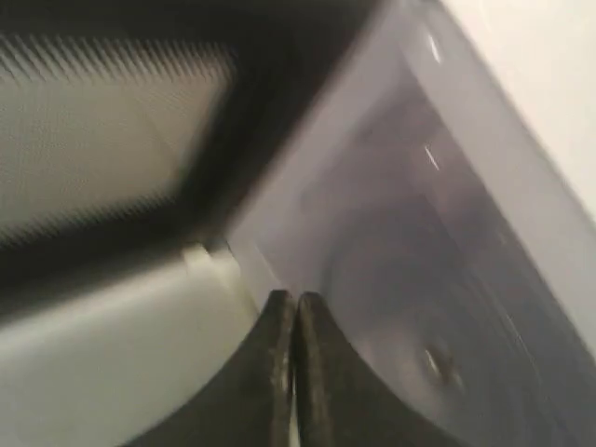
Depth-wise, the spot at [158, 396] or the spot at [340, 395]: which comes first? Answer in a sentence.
The spot at [340, 395] sits closer.
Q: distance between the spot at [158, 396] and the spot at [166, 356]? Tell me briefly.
2.6 centimetres
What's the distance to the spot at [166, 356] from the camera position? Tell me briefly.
32.0 centimetres, roughly.
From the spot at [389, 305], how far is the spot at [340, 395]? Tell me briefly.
Close to 19.0 centimetres.
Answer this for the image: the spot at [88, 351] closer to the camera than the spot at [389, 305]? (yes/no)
No.
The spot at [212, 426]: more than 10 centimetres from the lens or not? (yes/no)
No.
